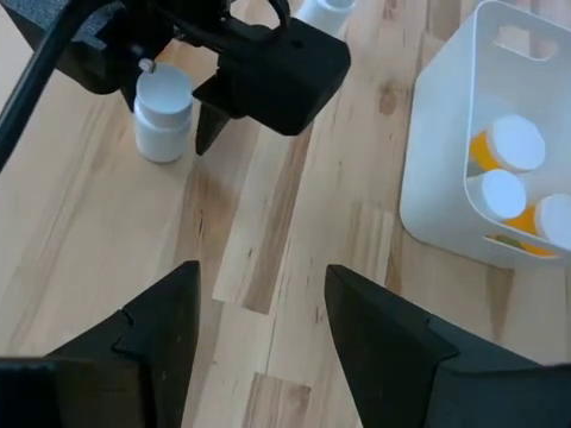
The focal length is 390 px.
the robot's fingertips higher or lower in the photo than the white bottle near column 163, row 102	lower
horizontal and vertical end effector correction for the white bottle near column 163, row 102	5 cm to the left, 4 cm up
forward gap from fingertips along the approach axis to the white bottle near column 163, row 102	15 cm
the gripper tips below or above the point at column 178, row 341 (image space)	above
